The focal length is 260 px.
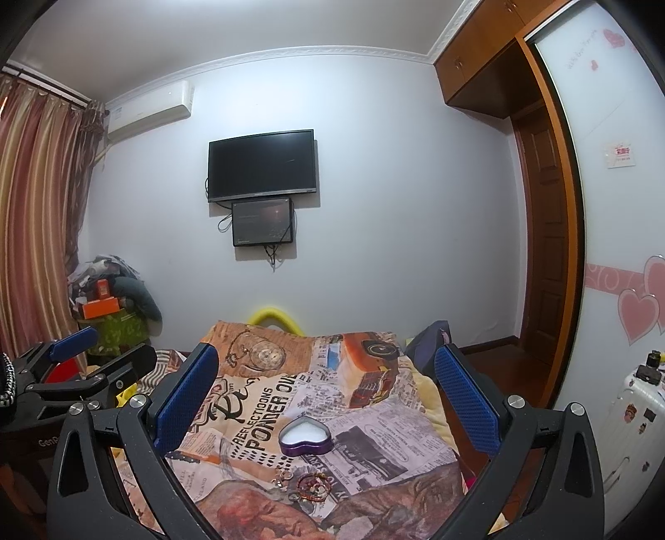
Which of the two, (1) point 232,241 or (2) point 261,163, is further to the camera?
(1) point 232,241

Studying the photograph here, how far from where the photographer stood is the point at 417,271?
1710 millimetres

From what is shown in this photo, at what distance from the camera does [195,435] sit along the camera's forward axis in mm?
378

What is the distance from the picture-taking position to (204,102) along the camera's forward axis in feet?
4.871

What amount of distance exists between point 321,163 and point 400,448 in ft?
5.310

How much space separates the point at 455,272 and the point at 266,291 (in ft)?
4.464

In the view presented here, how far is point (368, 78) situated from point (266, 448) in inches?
86.03

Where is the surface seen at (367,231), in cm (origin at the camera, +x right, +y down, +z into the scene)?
(28.1, -28.1, 166.1)

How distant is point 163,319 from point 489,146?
2962 millimetres

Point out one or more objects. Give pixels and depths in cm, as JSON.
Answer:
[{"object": "jewelry", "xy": [310, 486], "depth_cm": 31.0}, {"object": "newspaper-print bedspread", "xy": [258, 407], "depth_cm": 54.1}, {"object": "open heart-shaped tin", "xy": [306, 436], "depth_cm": 42.7}, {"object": "television", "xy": [262, 166], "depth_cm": 151.5}]

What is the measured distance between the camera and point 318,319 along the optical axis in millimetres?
1723

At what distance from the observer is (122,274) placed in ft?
4.779

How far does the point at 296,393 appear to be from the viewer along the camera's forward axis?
0.598 m

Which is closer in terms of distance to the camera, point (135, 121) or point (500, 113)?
point (135, 121)

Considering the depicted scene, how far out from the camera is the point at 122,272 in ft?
4.774

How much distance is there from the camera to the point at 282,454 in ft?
1.312

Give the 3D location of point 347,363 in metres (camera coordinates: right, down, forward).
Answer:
(0.081, 0.311, 0.859)
